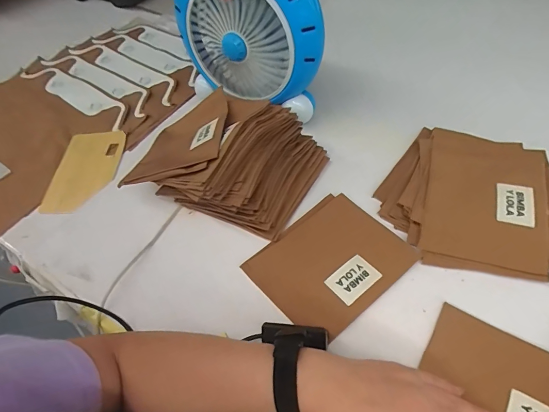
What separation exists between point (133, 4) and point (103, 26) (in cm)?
16.5

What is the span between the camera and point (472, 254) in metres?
0.448

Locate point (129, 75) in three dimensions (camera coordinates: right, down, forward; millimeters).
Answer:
(-305, -275, 771)

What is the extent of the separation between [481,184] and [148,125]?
22.49 inches

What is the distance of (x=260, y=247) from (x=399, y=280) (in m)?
0.177

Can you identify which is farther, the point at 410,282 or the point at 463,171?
the point at 463,171

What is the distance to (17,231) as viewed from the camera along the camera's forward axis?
57.5cm

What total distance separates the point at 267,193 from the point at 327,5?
0.781 meters

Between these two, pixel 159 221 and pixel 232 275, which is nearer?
pixel 232 275

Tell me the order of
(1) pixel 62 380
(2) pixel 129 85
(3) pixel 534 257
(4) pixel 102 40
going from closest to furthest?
(1) pixel 62 380, (3) pixel 534 257, (2) pixel 129 85, (4) pixel 102 40

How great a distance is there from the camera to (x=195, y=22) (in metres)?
0.569

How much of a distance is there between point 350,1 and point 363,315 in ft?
3.065

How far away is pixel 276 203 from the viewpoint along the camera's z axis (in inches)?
19.70

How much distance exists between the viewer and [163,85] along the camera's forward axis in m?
0.765

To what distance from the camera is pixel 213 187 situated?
0.451m

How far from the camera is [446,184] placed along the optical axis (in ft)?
1.613

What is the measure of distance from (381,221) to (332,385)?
0.250 metres

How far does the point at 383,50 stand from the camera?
44.26 inches

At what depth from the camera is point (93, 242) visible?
516 mm

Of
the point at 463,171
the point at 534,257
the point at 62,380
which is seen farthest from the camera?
the point at 463,171

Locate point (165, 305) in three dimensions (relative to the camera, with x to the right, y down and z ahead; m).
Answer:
(-0.133, 0.121, 0.449)

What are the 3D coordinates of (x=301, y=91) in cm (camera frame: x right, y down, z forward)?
(4.2, -18.2, 58.5)

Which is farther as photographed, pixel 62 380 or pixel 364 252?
pixel 364 252
